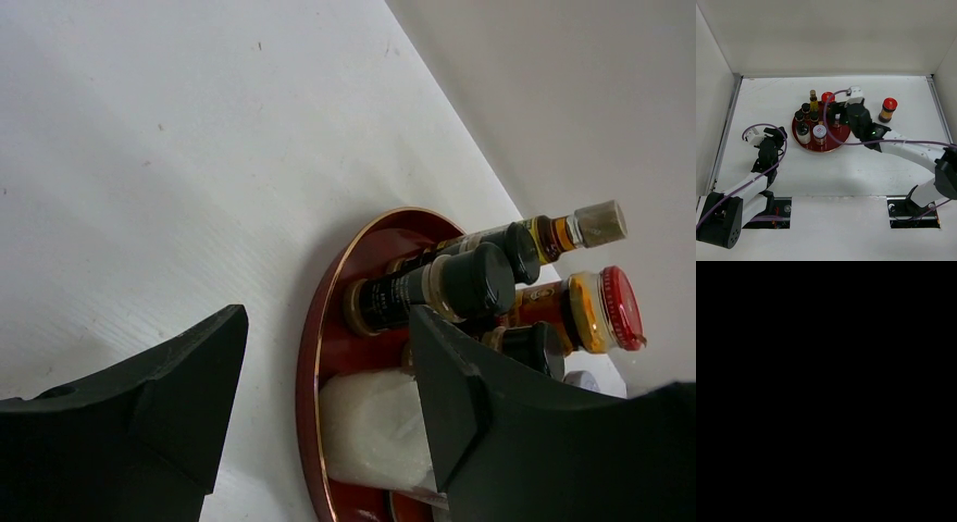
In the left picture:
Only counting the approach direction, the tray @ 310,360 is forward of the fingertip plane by three centimetres.
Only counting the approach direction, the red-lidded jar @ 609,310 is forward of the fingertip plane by nine centimetres.
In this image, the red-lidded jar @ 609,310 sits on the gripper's right.
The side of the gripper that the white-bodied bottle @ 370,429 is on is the right.
